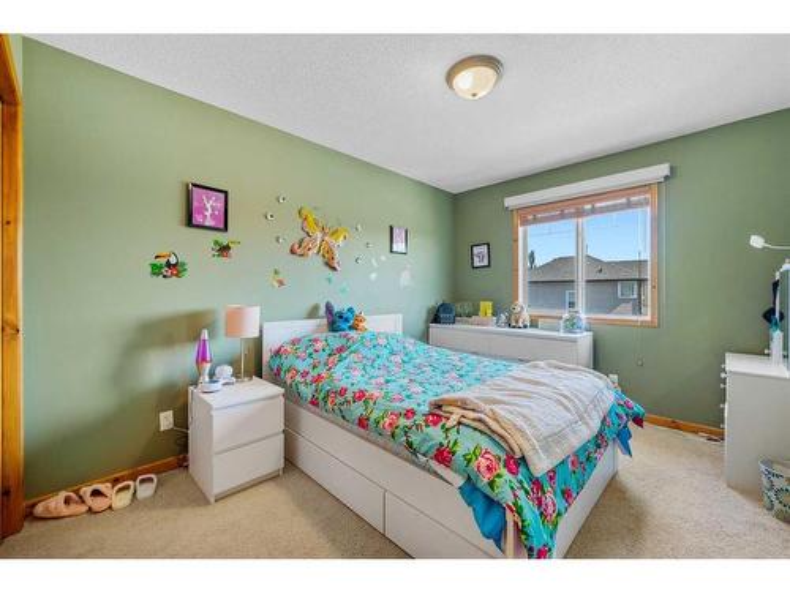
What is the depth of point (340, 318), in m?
2.88
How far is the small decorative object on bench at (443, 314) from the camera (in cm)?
404.1
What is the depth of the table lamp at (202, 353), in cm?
208.6
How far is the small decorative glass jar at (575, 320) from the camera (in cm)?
324.4
